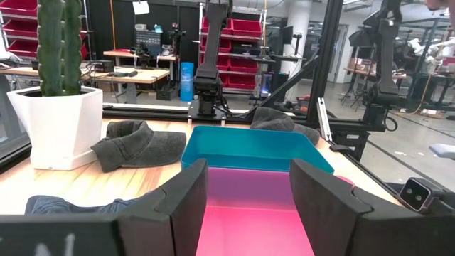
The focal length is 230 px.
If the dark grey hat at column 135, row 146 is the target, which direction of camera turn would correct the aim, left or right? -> left
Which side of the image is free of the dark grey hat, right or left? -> right
